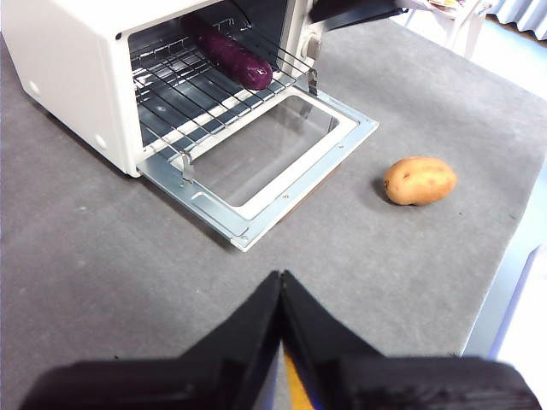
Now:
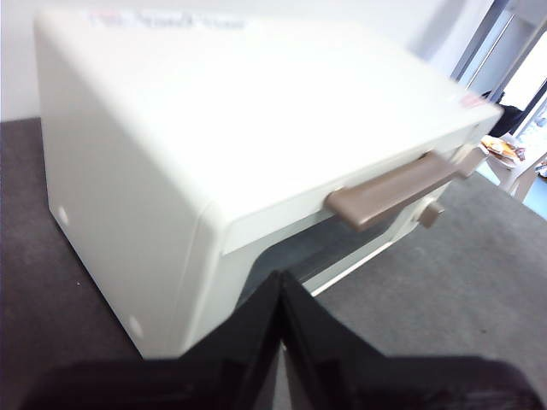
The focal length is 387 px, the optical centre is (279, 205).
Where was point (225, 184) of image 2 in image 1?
[109, 13]
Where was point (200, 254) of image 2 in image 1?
[108, 59]
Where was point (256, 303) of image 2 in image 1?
on the gripper
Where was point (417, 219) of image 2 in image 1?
[306, 54]
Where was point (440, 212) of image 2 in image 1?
[319, 42]
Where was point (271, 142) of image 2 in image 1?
out of view
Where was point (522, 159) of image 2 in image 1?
[463, 5]
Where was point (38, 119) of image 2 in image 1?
out of view
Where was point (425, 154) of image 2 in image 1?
out of view
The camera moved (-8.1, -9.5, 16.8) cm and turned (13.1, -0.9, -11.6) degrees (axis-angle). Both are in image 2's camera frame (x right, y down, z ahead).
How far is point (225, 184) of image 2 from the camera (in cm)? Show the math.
In image 1: (109, 13)
Lens distortion: small
Corrected for the turn = (109, 13) rotated by (-13.1, 0.9, 11.6) degrees = (160, 88)
Disparity in y = 88 - 184 = -96 px
Pixels from centre = 88 - 205 = -117 px
Depth = (focal length * move down - pixels from centre * move ahead) / disparity = (387 * (-9.5) - (-117) * 16.8) / (-96) = (-3676.5 - (-1965.6)) / (-96) = -1710.9 / (-96) = 17.8 cm
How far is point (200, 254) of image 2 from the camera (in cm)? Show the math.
In image 1: (108, 59)
Lens distortion: small
Corrected for the turn = (108, 59) rotated by (-13.1, 0.9, 11.6) degrees = (148, 126)
Disparity in y = 126 - 254 = -128 px
Pixels from centre = 126 - 205 = -79 px
Depth = (focal length * move down - pixels from centre * move ahead) / disparity = (387 * (-9.5) - (-79) * 16.8) / (-128) = (-3676.5 - (-1327.2)) / (-128) = -2349.3 / (-128) = 18.4 cm
